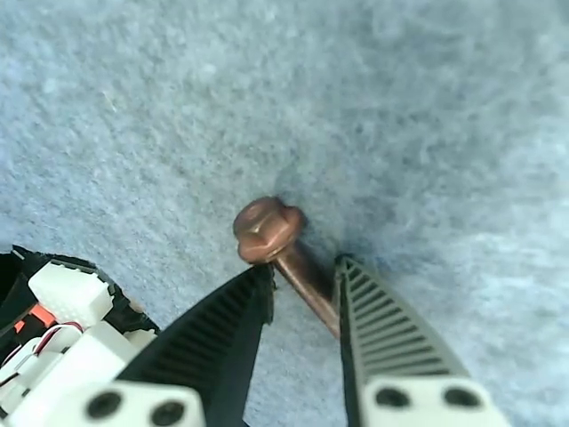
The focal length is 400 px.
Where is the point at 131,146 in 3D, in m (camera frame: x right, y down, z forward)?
(-0.052, -0.023, 0.138)

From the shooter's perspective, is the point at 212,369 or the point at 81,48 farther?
the point at 81,48

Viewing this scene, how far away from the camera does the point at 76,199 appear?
192 mm

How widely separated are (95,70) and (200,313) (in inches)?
3.05

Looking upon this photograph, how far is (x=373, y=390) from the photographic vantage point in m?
0.073

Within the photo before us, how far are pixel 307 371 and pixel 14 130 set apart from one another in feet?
0.562

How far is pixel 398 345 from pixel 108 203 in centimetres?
14.0

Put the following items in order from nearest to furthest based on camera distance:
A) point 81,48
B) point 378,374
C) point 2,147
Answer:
point 378,374
point 81,48
point 2,147

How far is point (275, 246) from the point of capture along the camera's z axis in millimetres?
113

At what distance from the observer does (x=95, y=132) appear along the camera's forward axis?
5.62 inches

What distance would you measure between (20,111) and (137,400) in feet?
0.450

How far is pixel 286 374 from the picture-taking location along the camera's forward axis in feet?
0.693

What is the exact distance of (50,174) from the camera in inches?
7.38

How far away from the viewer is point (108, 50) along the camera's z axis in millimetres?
110

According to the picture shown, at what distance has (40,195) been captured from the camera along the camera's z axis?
0.213 metres

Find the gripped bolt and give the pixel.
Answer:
[267, 229]

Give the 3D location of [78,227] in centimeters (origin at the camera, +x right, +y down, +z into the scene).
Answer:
(-11.0, 0.8, 21.6)

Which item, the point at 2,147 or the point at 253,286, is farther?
the point at 2,147
